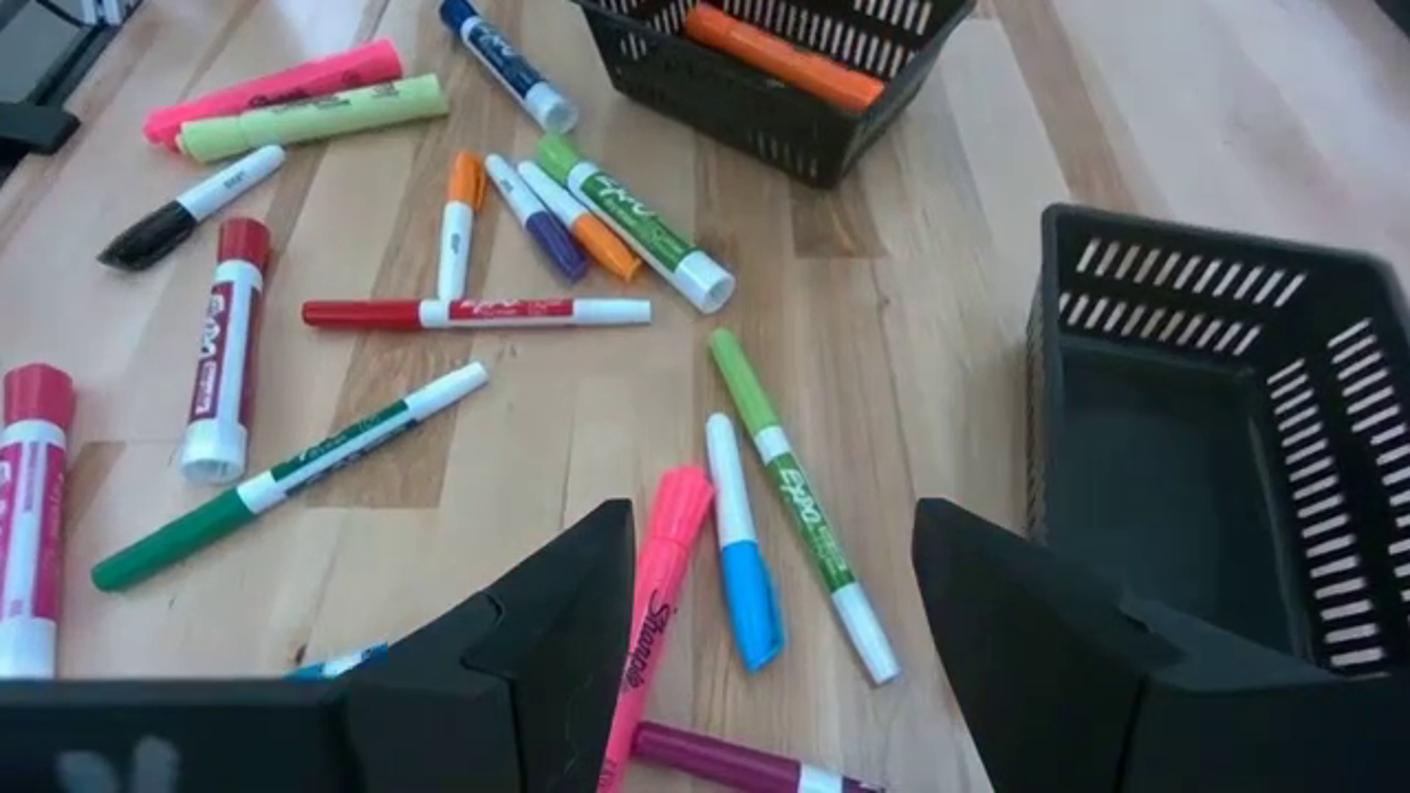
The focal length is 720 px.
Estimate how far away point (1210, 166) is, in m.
0.34
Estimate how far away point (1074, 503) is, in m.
0.25
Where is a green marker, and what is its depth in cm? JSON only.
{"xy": [752, 399], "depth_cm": 25.8}
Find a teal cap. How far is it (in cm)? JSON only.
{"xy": [556, 157], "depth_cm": 31.8}
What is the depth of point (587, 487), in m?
0.25
